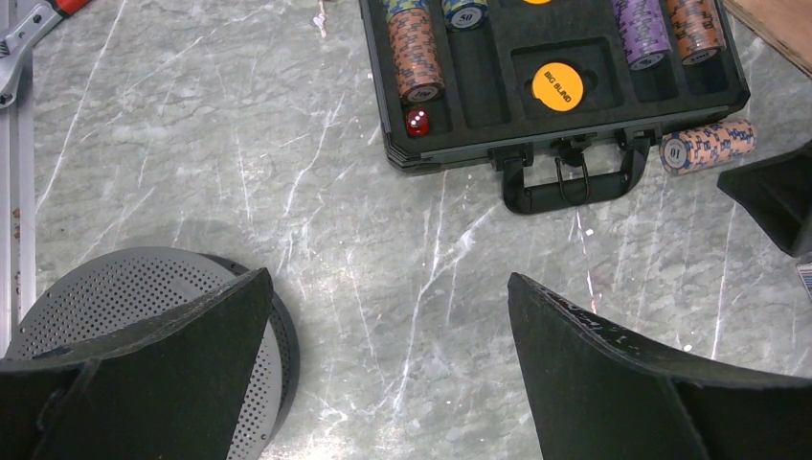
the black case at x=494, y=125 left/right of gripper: Right.
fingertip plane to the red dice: 22.3 centimeters.
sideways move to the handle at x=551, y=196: Right: 13.9 centimeters.
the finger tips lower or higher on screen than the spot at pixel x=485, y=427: Higher.
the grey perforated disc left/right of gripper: Left.
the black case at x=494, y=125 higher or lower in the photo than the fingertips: Higher.
